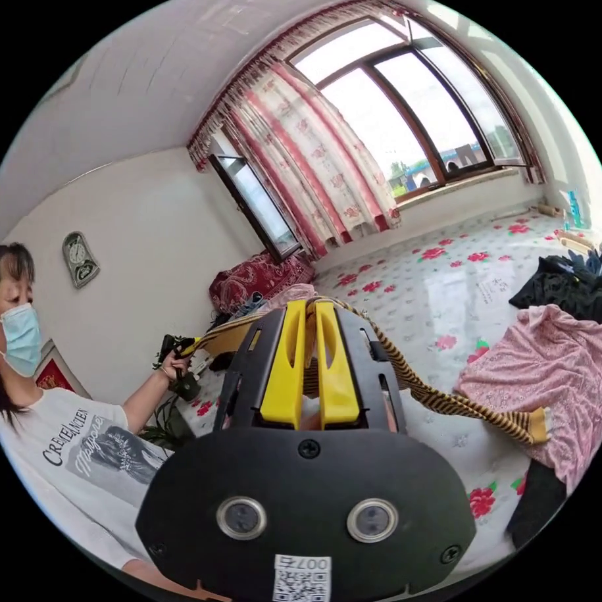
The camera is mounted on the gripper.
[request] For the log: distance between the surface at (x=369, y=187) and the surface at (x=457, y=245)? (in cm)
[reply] That's roughly 107 cm.
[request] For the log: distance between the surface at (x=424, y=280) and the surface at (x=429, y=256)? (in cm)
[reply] That's roughly 42 cm.
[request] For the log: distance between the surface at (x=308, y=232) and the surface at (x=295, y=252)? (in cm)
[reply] That's roughly 41 cm.
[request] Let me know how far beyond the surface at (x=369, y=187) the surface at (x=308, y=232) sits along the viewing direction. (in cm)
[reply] Looks like 61 cm.
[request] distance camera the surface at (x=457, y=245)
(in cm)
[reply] Roughly 125 cm.
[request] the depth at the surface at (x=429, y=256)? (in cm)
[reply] Close to 139 cm.
